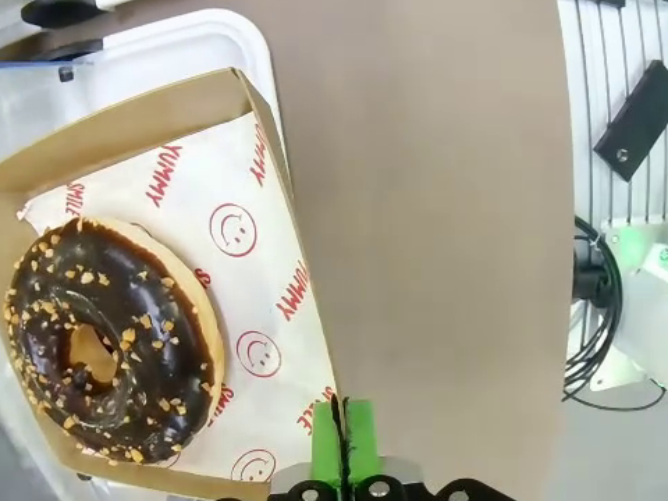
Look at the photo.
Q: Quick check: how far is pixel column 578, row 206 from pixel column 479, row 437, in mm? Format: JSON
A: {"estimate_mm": 294}
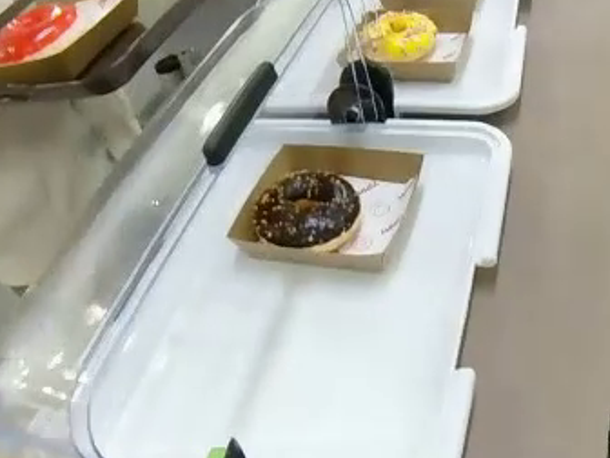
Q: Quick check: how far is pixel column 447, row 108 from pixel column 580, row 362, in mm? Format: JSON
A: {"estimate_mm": 305}
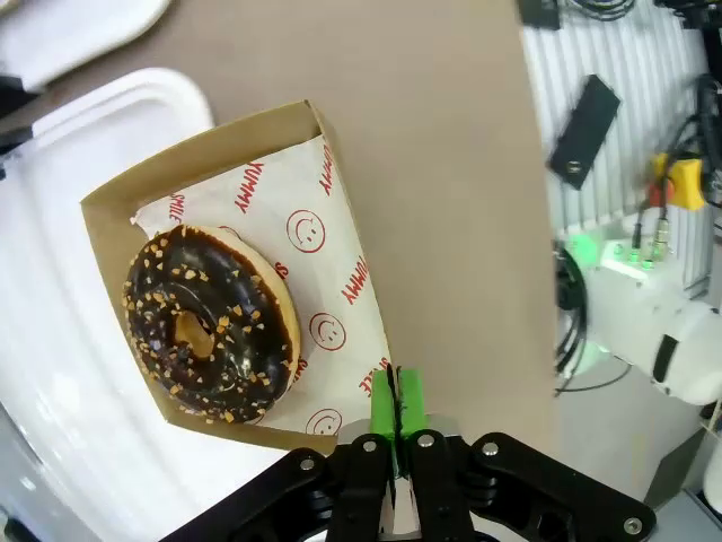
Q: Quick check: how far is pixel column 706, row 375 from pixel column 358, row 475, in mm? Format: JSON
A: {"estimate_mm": 435}
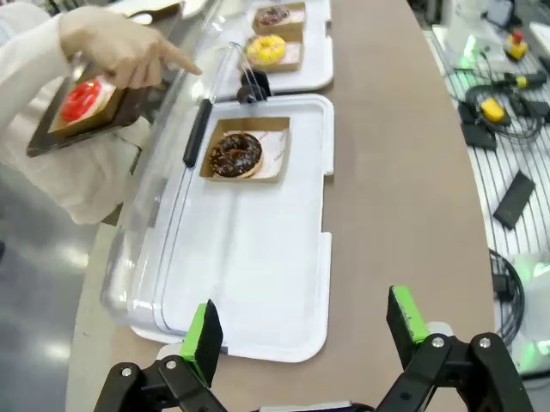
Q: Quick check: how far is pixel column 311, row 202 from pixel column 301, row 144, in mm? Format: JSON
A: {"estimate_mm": 116}
